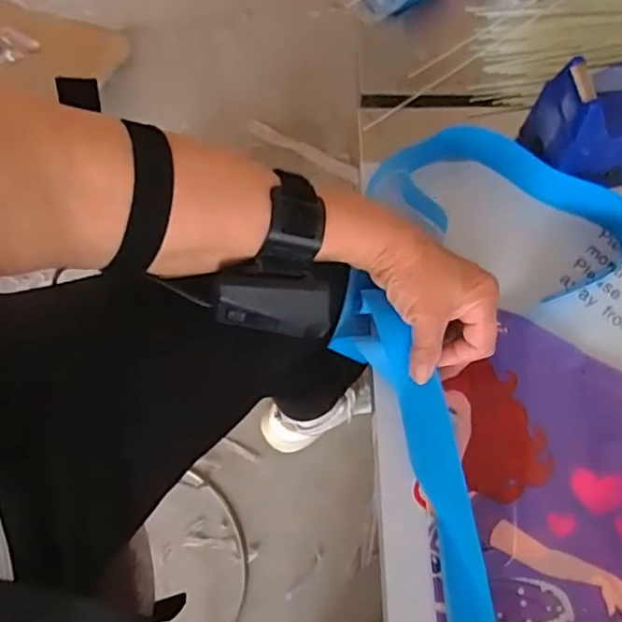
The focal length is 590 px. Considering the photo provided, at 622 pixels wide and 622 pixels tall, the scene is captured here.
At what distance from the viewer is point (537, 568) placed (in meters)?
0.398

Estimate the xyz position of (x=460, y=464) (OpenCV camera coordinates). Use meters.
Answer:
(0.114, 0.117, 0.432)

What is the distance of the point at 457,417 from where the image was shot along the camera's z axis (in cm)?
44.7

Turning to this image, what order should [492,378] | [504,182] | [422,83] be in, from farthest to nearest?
[422,83]
[504,182]
[492,378]

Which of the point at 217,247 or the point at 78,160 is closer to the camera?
the point at 78,160

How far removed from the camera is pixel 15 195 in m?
0.280

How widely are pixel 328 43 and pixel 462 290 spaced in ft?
2.787

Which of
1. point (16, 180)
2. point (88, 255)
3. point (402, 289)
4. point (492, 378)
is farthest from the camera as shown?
point (492, 378)

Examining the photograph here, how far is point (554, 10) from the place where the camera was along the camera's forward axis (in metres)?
0.588

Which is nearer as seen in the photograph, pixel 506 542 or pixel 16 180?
pixel 16 180

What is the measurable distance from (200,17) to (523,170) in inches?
35.79

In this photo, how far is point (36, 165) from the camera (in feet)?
0.936

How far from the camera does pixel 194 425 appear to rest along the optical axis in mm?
430

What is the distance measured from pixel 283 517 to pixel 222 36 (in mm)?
877

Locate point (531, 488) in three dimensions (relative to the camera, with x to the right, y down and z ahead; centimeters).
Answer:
(16.3, 13.2, 41.5)

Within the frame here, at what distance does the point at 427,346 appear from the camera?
418mm

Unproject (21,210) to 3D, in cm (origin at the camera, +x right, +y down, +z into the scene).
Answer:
(-12.9, -4.3, 28.5)

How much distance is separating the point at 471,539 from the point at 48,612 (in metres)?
0.280

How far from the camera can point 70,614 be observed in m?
0.337

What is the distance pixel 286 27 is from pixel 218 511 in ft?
2.807

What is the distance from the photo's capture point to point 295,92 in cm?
112.3

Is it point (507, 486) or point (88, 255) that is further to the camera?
point (507, 486)

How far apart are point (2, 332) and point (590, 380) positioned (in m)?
0.416
